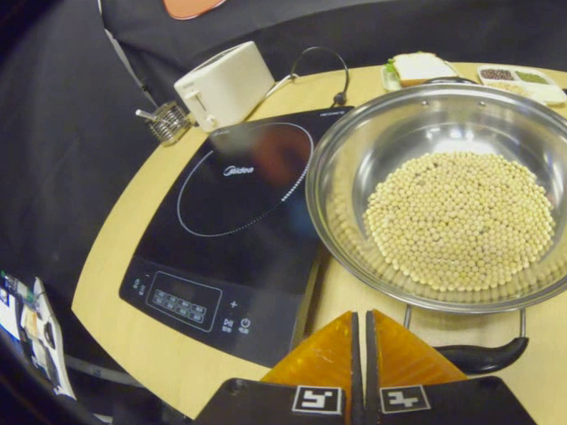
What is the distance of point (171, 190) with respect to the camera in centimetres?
39.0

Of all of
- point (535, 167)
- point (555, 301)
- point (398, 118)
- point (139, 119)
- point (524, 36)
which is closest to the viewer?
point (555, 301)

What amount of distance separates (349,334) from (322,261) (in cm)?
15.3

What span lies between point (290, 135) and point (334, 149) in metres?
0.110

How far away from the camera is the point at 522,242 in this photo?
0.160 m

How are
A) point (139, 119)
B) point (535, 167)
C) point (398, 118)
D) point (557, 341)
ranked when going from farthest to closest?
point (139, 119)
point (398, 118)
point (535, 167)
point (557, 341)

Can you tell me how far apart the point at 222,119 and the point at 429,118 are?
1.362ft

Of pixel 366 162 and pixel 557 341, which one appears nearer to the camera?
pixel 557 341

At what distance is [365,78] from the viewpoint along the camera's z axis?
0.505 m

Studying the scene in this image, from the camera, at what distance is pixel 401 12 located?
435mm

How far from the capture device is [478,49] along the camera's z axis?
17.08 inches

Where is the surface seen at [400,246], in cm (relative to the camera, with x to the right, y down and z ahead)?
(10.2, 3.5, 21.7)

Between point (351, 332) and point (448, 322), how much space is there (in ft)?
0.407

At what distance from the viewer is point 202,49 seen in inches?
26.56

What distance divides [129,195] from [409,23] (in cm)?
84.2

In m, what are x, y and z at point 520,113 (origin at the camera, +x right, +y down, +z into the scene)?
(0.244, -0.128, 0.184)

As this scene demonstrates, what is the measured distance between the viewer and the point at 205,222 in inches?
12.00

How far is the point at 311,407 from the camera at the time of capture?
0.060 meters

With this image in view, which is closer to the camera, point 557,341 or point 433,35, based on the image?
point 557,341

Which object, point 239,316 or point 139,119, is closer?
point 239,316

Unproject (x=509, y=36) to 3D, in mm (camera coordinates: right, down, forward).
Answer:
(532, -544, 351)

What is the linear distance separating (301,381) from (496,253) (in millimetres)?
197

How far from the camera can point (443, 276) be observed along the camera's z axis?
18.2 cm
